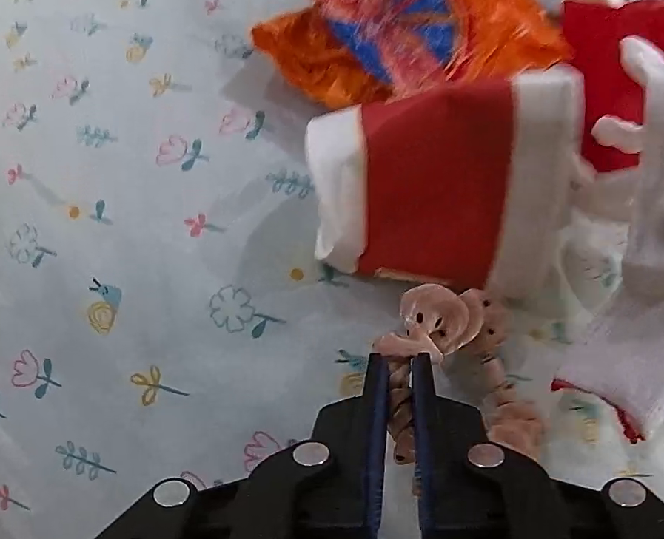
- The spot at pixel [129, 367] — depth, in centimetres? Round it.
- Around 15 centimetres.
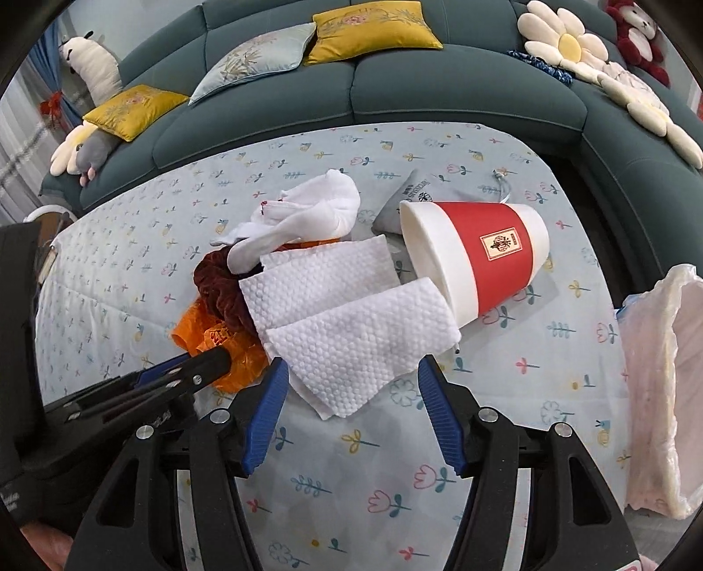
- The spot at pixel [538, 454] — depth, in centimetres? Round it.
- Around 6 centimetres.
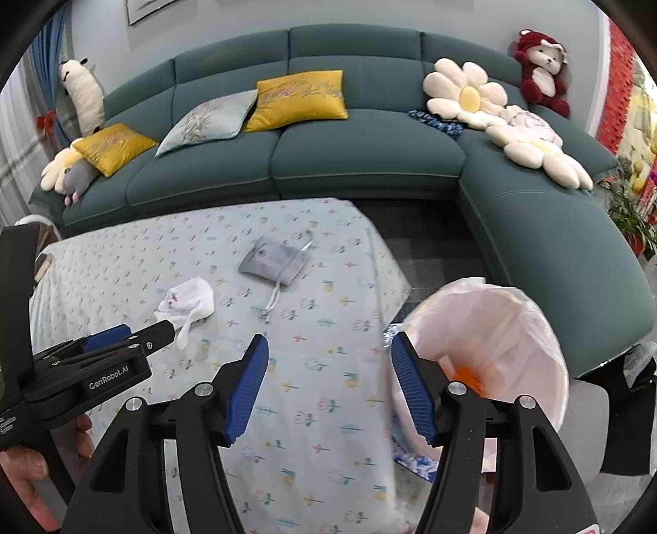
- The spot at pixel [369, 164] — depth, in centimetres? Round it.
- Around 78 centimetres.
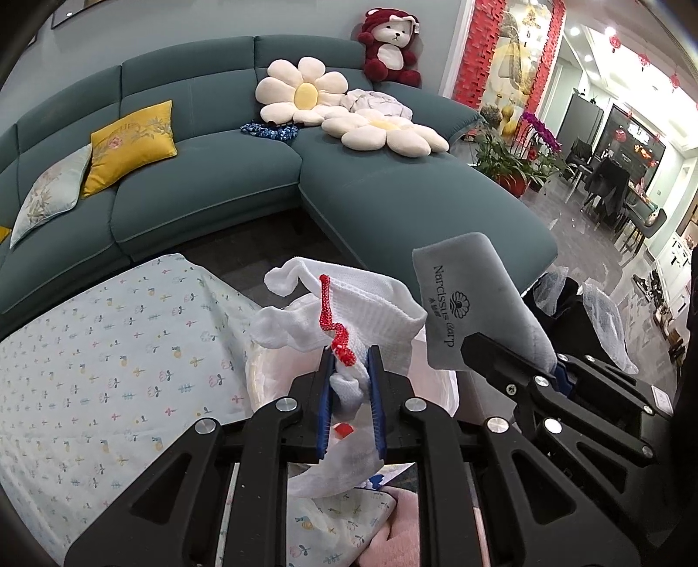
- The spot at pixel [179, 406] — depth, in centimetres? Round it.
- Around 26 centimetres.
